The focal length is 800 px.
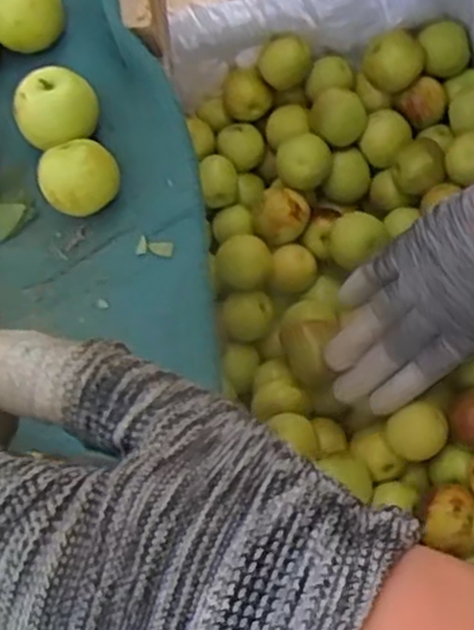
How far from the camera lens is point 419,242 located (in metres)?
0.45

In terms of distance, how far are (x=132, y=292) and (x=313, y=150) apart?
8.63 inches

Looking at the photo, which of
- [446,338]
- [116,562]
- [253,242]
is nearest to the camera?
[116,562]

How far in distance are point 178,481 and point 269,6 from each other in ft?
1.49

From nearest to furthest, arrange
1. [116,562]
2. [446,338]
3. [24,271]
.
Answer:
[116,562], [24,271], [446,338]

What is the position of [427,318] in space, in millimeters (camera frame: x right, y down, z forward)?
(109, 2, 454)

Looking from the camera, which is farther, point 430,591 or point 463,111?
point 463,111

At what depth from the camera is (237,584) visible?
0.15 m

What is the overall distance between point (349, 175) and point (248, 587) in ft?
1.47

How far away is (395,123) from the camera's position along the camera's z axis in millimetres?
551

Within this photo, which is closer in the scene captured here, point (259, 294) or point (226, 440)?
point (226, 440)

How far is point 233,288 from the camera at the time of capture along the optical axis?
0.54 metres

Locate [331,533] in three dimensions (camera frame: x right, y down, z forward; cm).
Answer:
(1.9, 4.4, 16.0)

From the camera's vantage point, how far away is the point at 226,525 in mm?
152

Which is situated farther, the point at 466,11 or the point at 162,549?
the point at 466,11

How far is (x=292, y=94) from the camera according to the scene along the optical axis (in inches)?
22.80

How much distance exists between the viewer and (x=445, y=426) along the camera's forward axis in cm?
47.1

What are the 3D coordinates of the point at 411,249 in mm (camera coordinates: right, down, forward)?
(101, -38, 461)

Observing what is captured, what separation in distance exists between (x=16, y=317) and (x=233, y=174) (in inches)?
9.46

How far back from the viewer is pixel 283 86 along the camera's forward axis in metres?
0.57

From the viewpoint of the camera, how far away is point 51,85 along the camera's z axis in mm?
364

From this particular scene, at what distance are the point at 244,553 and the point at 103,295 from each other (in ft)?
0.76
